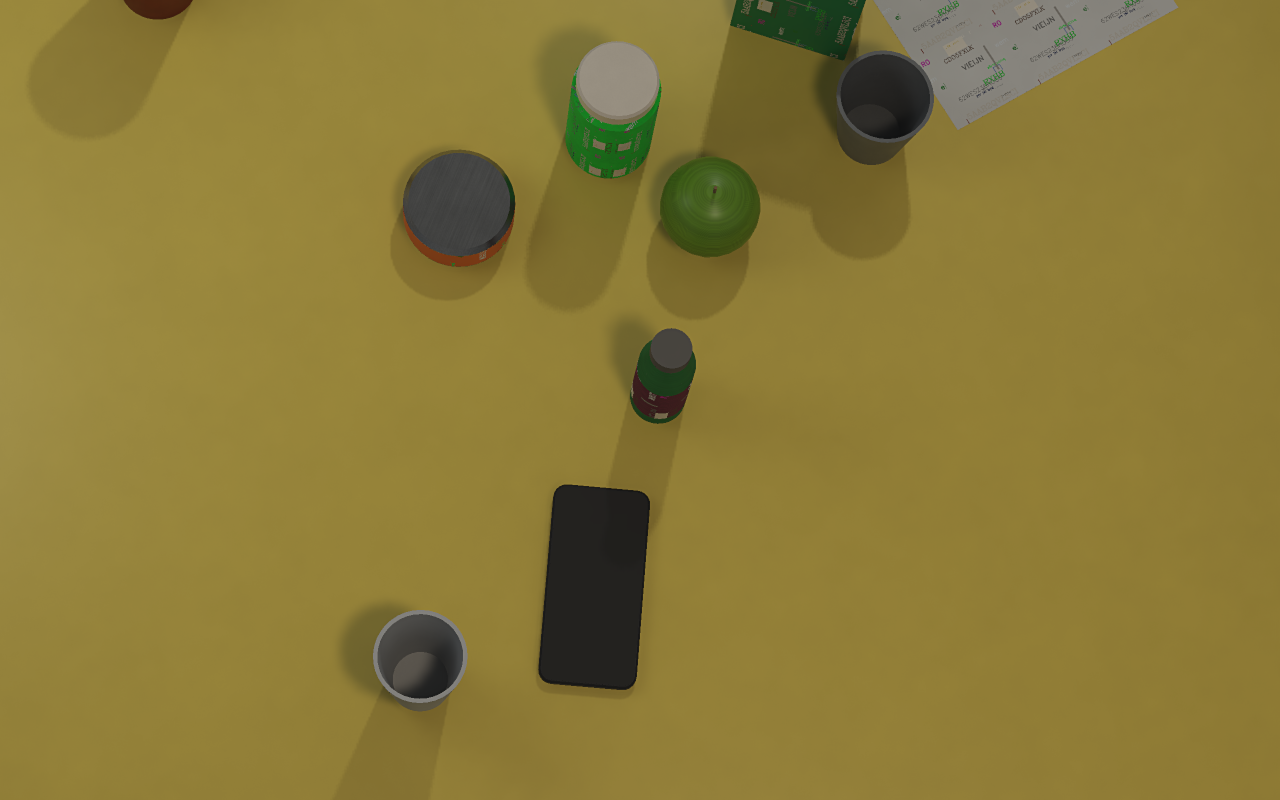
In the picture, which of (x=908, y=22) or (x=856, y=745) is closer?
(x=856, y=745)

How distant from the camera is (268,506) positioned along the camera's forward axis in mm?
2265

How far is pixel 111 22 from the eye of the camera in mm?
2355

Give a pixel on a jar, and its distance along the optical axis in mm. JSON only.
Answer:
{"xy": [612, 109], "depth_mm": 2225}

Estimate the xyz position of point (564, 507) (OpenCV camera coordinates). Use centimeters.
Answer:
(-5.6, 8.0, 227.1)

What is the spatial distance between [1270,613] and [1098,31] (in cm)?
48.0

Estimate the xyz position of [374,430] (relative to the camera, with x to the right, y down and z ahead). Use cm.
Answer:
(-19.9, 2.3, 228.5)

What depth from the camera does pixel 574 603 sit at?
2253 mm

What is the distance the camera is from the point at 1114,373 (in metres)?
2.337

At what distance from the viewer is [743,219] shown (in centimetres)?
228.6

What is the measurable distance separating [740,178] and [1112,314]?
0.312m

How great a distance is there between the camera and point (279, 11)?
7.767 ft

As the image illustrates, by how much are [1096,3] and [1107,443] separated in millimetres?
361

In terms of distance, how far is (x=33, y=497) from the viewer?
2254 mm

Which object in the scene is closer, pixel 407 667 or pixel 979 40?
pixel 407 667

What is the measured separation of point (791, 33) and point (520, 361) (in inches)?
13.22

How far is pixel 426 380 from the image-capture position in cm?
229.8
